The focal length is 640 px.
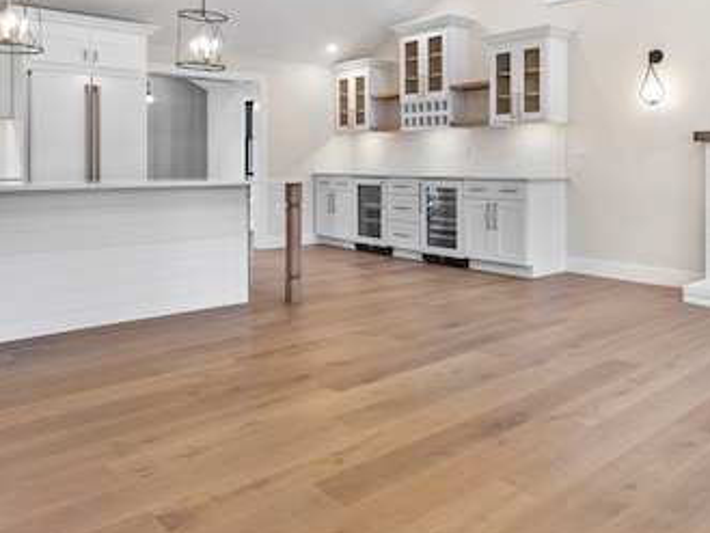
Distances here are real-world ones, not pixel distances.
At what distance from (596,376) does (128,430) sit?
214 centimetres

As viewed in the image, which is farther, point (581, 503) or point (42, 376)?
point (42, 376)

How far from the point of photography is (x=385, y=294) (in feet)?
17.2

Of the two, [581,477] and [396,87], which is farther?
[396,87]

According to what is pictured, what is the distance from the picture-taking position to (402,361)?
349cm

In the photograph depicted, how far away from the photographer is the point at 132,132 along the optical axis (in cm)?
644

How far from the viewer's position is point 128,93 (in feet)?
21.0

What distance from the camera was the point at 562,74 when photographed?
5849mm

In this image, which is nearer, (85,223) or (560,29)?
(85,223)

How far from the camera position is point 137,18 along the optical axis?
6635 millimetres

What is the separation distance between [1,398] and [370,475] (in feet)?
6.05

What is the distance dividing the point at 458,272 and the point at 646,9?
9.77 feet

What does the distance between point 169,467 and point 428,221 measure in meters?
4.85

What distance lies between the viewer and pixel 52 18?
585 centimetres

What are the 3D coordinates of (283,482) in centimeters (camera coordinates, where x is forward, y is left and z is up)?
(225, 22, -70)

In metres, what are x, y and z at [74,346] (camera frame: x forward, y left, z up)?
(3.92, 1.59, -0.43)

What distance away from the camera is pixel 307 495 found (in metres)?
2.16

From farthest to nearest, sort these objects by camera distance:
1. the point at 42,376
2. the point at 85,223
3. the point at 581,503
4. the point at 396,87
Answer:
the point at 396,87 → the point at 85,223 → the point at 42,376 → the point at 581,503

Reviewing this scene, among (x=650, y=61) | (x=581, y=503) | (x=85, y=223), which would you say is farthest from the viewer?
(x=650, y=61)

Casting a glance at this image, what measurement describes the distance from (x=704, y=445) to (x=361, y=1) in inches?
237

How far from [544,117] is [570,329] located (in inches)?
101

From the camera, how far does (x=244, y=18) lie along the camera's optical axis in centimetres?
688

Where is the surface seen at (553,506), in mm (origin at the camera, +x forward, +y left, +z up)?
(2024, -622, -731)
